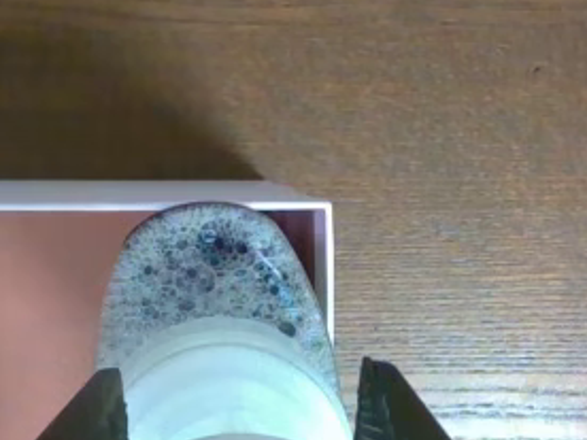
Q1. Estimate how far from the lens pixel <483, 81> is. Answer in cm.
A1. About 27.2 centimetres.

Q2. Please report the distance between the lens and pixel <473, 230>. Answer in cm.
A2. Roughly 27.9 centimetres from the viewpoint.

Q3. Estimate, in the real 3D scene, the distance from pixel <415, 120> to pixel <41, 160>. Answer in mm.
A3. About 141 millimetres, straight-line.

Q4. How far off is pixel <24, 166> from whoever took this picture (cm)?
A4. Maybe 24.0 centimetres.

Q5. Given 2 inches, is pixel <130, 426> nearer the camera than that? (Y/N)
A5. N

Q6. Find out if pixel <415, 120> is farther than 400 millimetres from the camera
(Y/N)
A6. N

